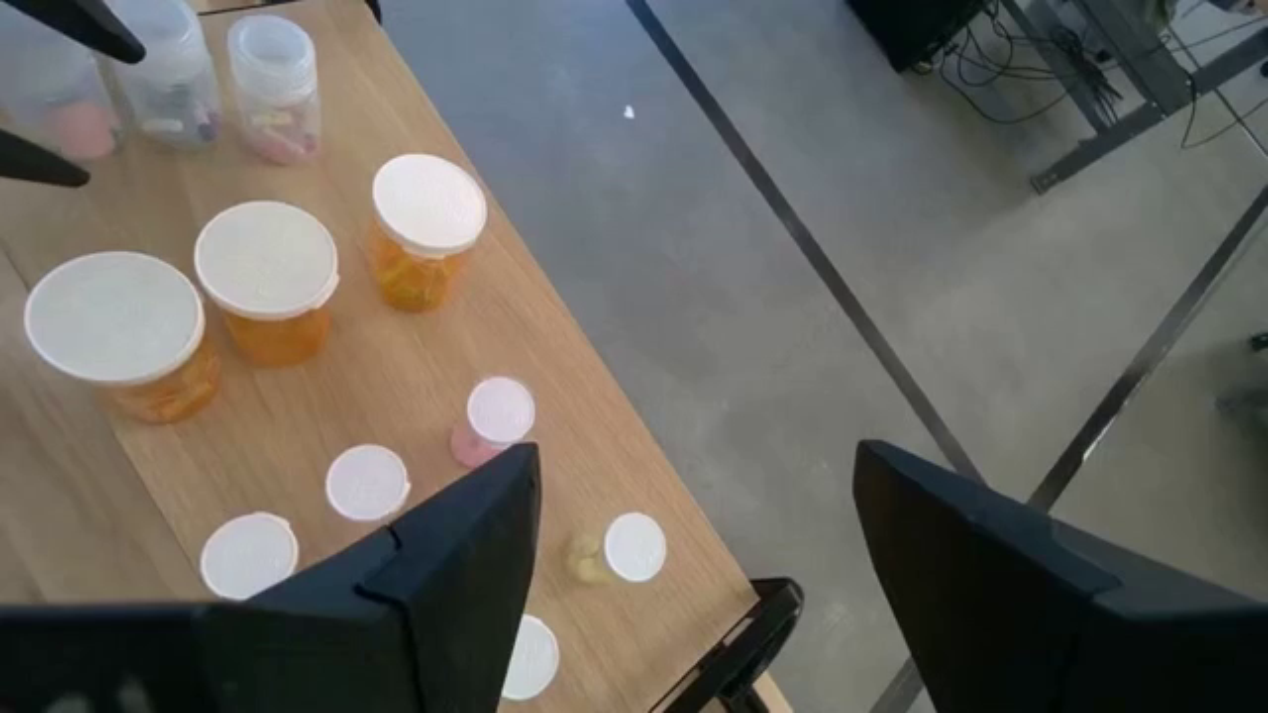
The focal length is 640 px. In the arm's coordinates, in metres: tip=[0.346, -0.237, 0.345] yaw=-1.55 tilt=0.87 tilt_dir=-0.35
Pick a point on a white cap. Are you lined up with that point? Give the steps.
White cap: pixel (115, 323)
Where the gripper would land, going straight down: (488, 583)
Gap right in the image ≈ -0.139 m
Gap up in the image ≈ 0.067 m
Image right, in the arm's axes = (cos(yaw), sin(yaw)) = (cos(-1.55), sin(-1.55)) = (0.021, -1.000)
Image up, in the arm's axes = (-sin(yaw), cos(yaw)) = (1.000, 0.021)
Move = gap right * image right + gap up * image up = -0.139 * (0.021, -1.000) + 0.067 * (1.000, 0.021) = (0.064, 0.140) m
New position = tip + move = (0.346, -0.237) + (0.064, 0.140) = (0.410, -0.097) m
Length of the move = sqrt(0.064^2 + 0.140^2) = 0.154 m
Lined up (within 0.02 m)? 0.154 >= 0.02, so no
